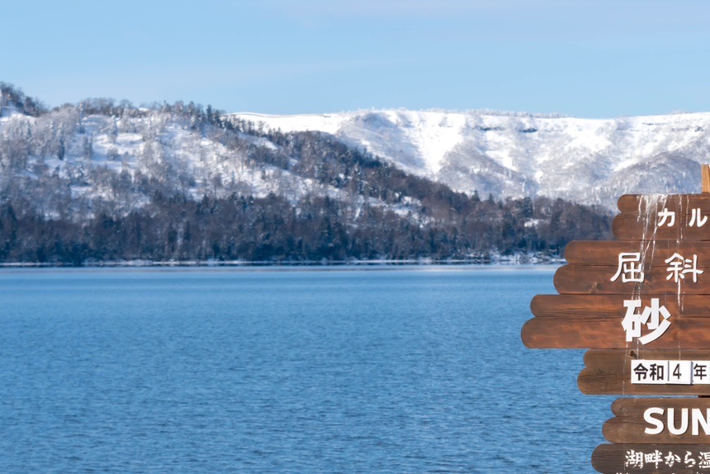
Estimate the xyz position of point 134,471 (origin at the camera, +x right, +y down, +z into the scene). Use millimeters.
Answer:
(-6812, 7240, 49716)

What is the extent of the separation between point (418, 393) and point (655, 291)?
6653 centimetres

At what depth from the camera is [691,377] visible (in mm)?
10881

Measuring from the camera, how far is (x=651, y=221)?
36.4ft

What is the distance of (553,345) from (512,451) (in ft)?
140

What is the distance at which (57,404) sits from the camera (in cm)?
7241

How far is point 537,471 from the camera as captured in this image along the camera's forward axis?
47.6m

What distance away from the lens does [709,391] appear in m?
10.9

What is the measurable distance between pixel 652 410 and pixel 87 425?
54814mm

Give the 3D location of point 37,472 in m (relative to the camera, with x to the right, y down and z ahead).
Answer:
(-9.73, 7.25, 49.62)

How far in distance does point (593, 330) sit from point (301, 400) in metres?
63.5

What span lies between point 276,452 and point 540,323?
43421 millimetres

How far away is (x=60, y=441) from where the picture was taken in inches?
2293

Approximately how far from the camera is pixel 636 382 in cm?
1096

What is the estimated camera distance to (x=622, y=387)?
10981mm

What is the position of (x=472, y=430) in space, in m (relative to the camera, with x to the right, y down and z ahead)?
(4.42, 7.30, 59.93)

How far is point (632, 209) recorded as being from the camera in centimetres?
1113
